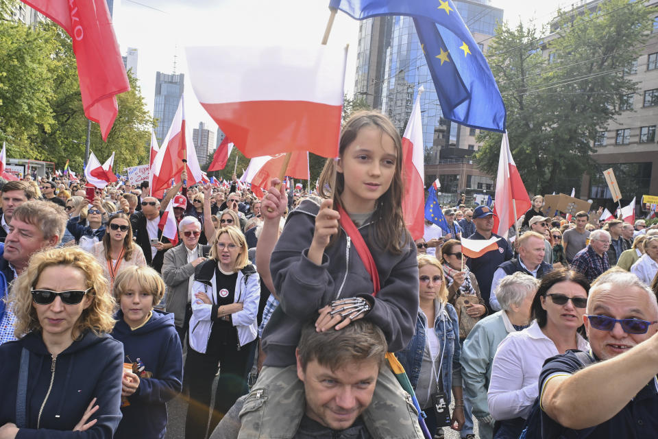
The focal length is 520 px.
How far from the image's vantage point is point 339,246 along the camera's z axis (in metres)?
1.97

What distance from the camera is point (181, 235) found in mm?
6574

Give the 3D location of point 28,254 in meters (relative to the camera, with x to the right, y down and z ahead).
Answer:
(-1.94, 0.23, 3.38)

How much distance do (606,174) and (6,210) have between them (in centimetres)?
1894

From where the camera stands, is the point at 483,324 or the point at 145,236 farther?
the point at 145,236

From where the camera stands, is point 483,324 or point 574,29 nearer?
point 483,324

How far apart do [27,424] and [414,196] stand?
14.6 feet

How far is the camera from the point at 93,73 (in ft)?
12.4

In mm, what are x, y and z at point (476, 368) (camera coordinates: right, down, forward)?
(1159, 1170, 4109)

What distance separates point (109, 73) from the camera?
12.4 feet

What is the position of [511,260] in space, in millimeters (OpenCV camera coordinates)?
(2317, 517, 6645)

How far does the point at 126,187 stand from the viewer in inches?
977

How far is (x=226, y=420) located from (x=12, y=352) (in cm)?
117

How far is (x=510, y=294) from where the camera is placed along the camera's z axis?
4.22 meters

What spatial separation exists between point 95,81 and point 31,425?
243 centimetres

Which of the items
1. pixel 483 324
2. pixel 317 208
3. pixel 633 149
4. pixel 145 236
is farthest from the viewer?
pixel 633 149

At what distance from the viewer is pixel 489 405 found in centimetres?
320

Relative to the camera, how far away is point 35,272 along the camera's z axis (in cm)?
254

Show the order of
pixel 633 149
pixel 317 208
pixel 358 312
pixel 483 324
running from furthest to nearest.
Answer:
pixel 633 149 > pixel 483 324 > pixel 317 208 > pixel 358 312

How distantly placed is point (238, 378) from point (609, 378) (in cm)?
397

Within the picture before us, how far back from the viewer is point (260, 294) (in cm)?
542

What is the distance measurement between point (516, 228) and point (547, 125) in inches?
1246

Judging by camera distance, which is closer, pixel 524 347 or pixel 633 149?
pixel 524 347
